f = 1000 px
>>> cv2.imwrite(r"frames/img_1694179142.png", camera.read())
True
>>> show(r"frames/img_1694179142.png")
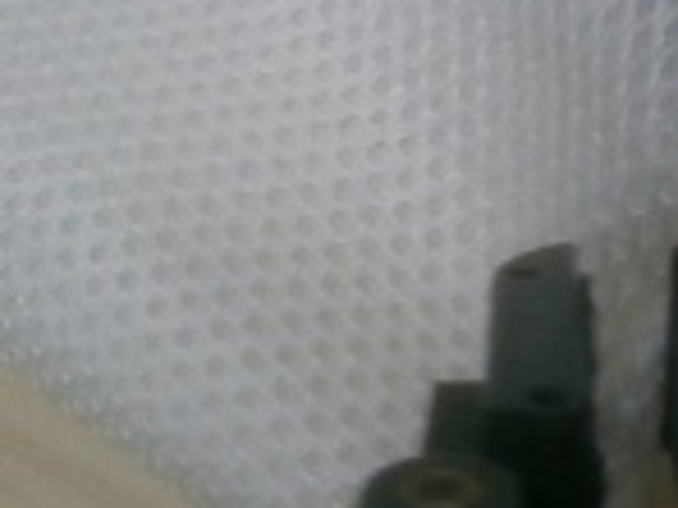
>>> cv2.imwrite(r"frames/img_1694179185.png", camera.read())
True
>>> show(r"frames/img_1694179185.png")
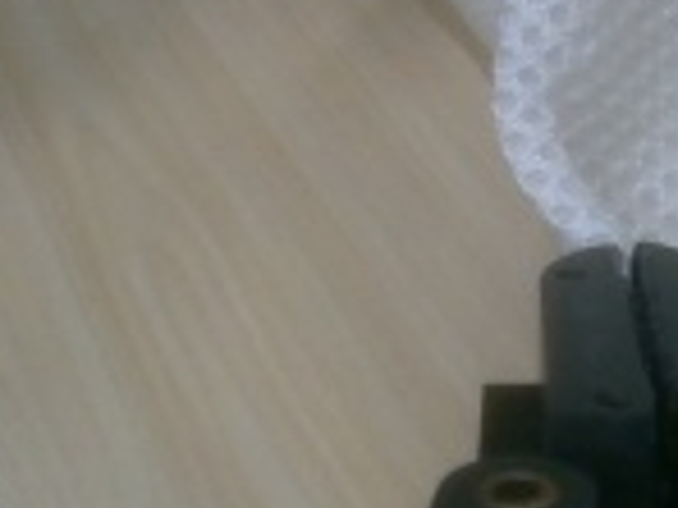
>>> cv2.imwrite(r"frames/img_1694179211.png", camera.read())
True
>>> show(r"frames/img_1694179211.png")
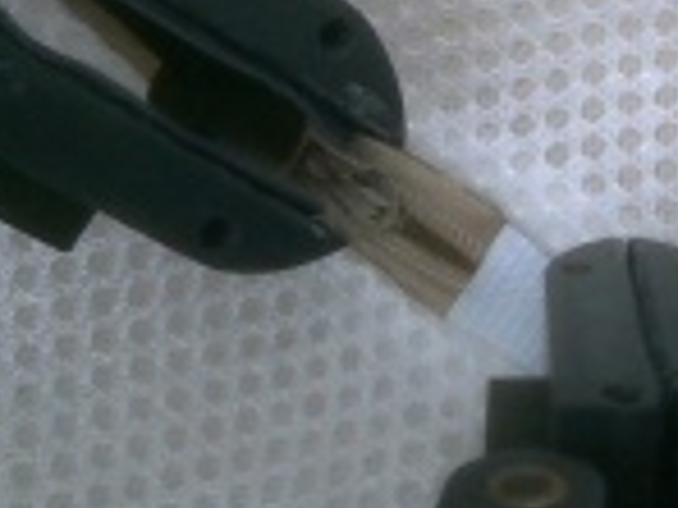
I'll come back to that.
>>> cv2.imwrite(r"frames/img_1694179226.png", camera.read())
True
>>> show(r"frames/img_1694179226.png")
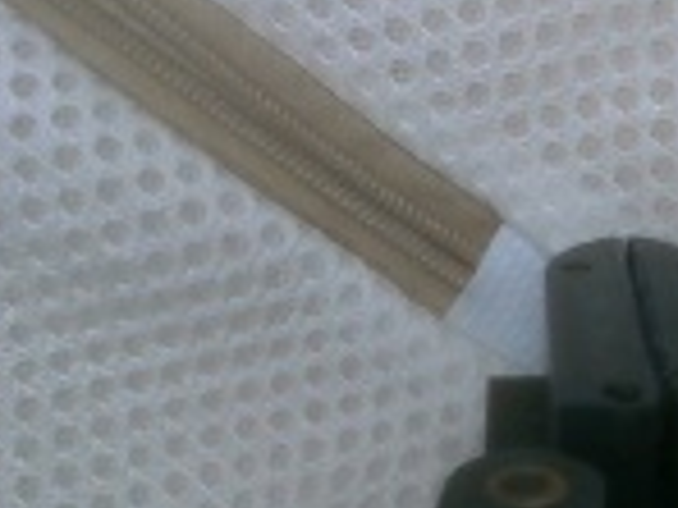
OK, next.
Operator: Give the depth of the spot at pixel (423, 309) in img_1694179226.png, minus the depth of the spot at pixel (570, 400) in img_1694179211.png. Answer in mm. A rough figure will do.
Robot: 30 mm.
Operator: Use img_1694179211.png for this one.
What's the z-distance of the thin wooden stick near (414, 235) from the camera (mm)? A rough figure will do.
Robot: 109 mm.
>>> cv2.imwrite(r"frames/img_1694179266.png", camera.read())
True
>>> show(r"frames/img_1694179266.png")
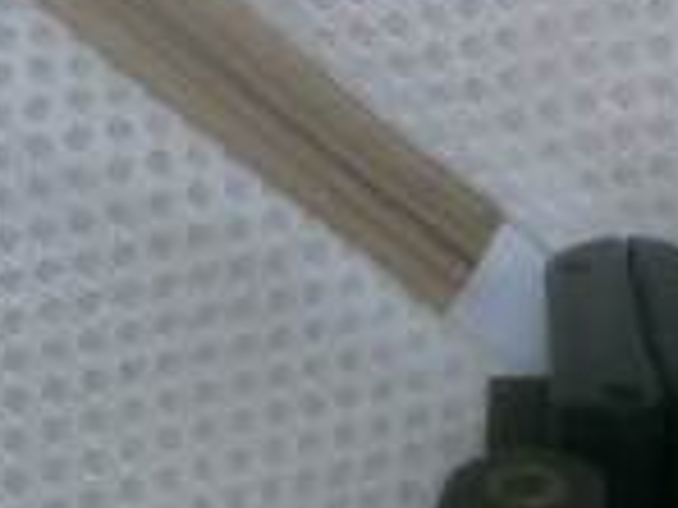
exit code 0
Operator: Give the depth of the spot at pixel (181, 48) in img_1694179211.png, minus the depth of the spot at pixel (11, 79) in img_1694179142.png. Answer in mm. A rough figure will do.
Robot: -41 mm.
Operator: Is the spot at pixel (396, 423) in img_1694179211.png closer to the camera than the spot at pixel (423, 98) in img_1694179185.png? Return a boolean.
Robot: True
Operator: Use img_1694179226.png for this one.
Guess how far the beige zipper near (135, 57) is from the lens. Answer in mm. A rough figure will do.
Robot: 124 mm.
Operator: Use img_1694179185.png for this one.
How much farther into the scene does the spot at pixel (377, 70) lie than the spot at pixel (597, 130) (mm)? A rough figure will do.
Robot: 151 mm.
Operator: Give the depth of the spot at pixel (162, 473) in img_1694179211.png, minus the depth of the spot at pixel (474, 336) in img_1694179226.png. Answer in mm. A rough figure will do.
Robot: 22 mm.
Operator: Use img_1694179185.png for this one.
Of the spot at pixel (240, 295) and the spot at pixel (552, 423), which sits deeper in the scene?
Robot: The spot at pixel (240, 295).
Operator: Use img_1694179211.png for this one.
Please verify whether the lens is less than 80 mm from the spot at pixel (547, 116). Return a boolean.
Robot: False
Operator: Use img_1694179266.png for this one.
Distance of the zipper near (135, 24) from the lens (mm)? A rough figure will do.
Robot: 106 mm.
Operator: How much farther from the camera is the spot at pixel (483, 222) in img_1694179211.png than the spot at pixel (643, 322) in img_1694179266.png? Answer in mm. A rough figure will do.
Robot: 30 mm.
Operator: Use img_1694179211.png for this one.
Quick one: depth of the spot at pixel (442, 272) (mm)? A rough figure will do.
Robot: 108 mm.
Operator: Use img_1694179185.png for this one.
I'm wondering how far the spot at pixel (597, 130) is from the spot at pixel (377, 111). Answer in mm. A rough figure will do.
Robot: 148 mm.
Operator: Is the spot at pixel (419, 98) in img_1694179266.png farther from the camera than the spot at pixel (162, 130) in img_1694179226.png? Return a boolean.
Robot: False
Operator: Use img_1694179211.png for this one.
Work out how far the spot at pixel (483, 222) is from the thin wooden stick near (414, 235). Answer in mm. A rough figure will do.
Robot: 8 mm.
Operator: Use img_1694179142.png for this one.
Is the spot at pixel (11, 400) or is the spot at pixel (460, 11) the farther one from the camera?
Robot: The spot at pixel (11, 400).
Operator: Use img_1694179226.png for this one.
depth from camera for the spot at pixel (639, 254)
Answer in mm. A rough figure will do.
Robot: 86 mm.
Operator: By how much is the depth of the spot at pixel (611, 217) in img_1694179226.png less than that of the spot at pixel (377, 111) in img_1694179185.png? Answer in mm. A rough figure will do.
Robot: 174 mm.
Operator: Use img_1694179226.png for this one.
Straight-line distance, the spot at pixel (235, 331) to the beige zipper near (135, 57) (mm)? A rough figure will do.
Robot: 35 mm.
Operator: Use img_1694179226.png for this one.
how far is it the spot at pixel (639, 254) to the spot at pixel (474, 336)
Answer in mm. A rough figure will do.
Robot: 17 mm.
